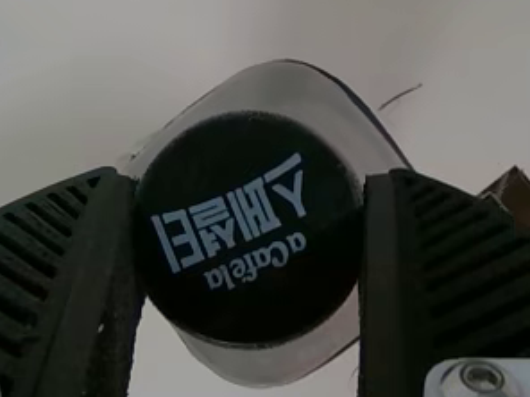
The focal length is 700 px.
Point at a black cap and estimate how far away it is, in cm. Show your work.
Pixel: (247, 206)
Endpoints: (248, 113), (248, 344)
Span in the image = 344 − 113 = 231 px
True span ≈ 3.8 cm
Distance = focal length × true span ÷ span in the image = 700 × 3.8 ÷ 231 = 11.5 cm
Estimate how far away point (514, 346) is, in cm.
8.3
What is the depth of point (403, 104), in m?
0.314
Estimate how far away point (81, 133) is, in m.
0.329
